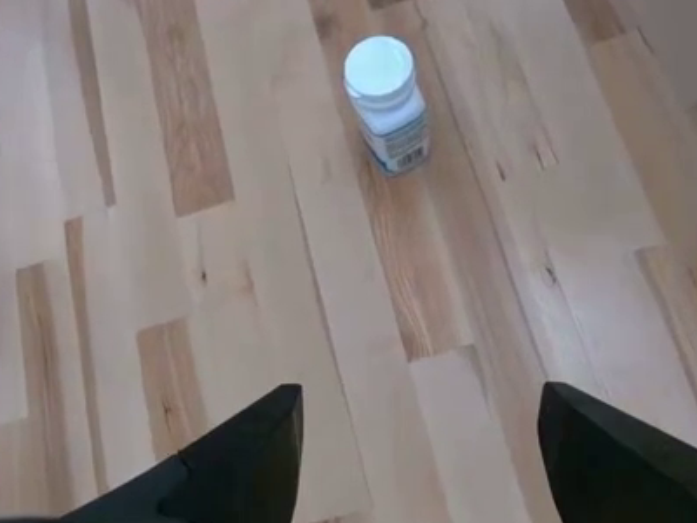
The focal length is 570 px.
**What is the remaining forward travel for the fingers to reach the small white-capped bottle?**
244 millimeters

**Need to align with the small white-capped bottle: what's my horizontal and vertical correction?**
left by 2 millimeters / up by 59 millimeters

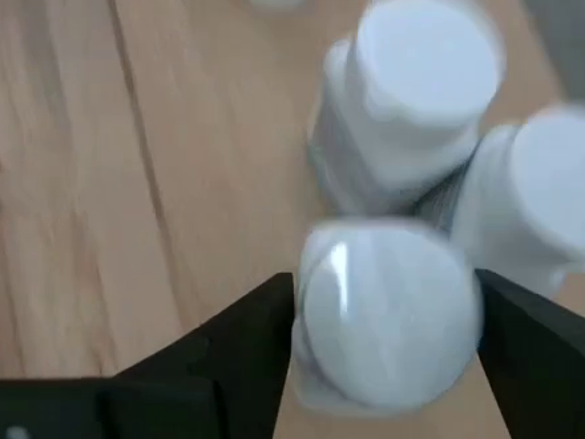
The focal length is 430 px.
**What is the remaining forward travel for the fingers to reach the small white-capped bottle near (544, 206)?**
10 millimeters

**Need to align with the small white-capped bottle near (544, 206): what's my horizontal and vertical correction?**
right by 43 millimeters / up by 19 millimeters

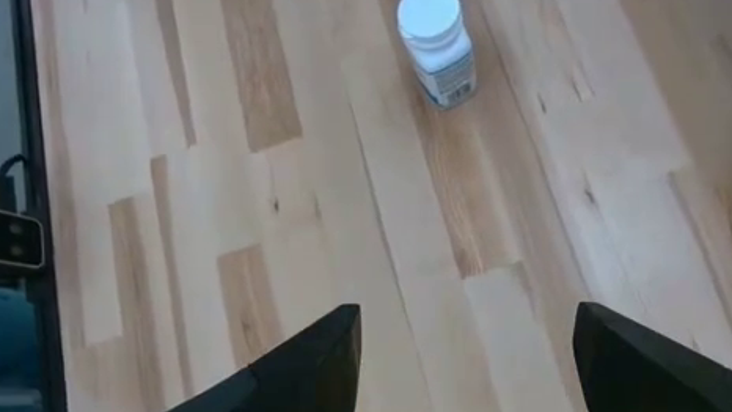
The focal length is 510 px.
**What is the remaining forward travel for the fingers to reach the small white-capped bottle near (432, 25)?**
248 millimeters

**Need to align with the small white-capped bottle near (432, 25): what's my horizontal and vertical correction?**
left by 3 millimeters / up by 70 millimeters

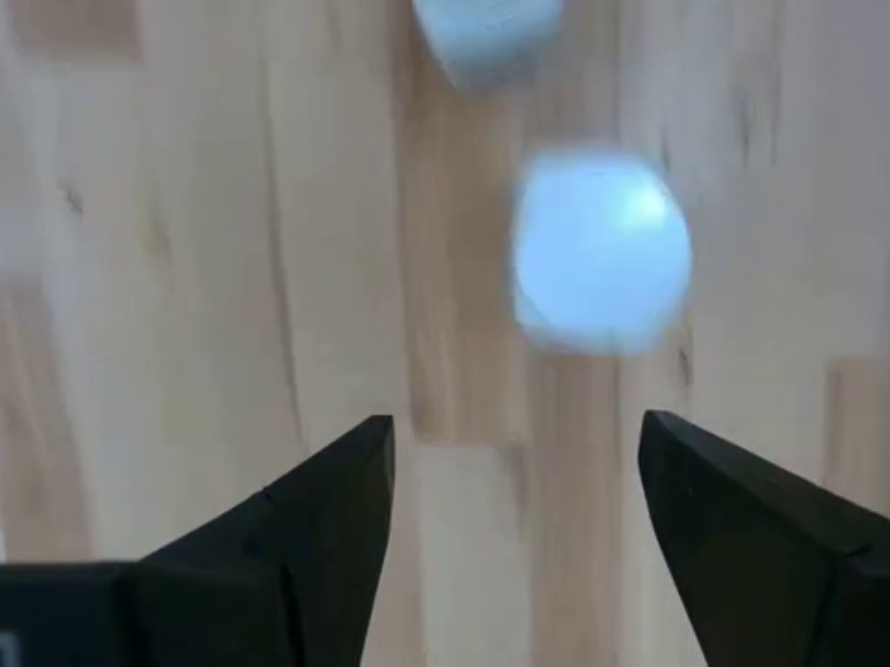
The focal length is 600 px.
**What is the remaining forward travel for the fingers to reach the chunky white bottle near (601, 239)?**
38 millimeters

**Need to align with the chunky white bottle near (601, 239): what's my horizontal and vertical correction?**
right by 21 millimeters / up by 29 millimeters

